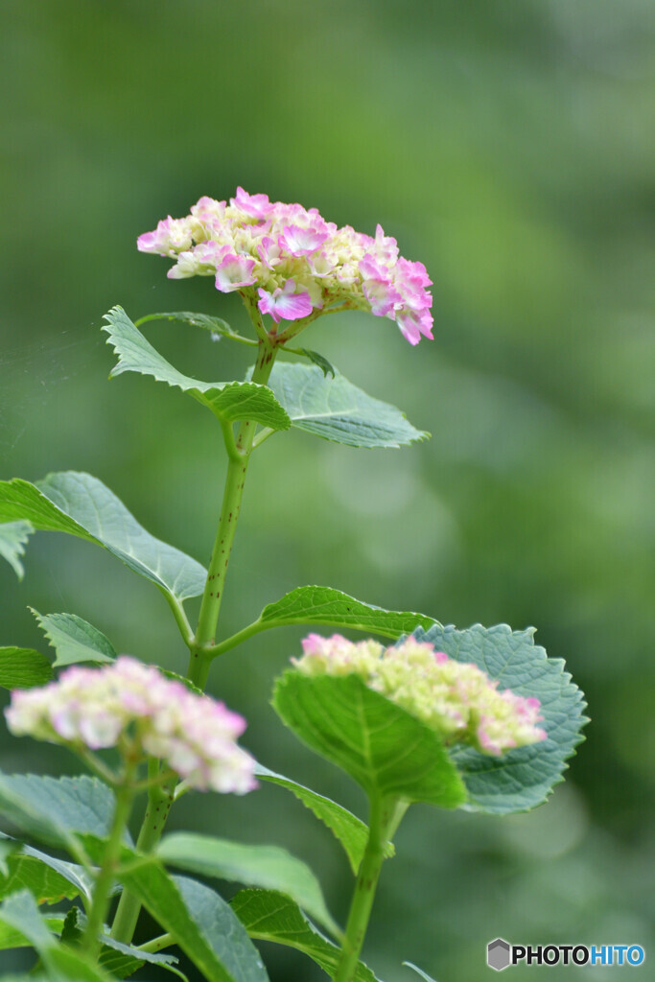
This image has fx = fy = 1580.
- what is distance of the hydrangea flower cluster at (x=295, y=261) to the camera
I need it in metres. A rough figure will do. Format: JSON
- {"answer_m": 0.65}
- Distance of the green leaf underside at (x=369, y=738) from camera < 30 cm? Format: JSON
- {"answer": false}
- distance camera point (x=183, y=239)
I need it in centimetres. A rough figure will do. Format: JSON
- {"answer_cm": 68}
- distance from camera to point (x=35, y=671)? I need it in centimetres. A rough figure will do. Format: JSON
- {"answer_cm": 65}
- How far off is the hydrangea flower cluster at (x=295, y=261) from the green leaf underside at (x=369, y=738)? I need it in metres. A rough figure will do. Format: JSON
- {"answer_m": 0.23}
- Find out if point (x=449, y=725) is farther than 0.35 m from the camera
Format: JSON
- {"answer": true}
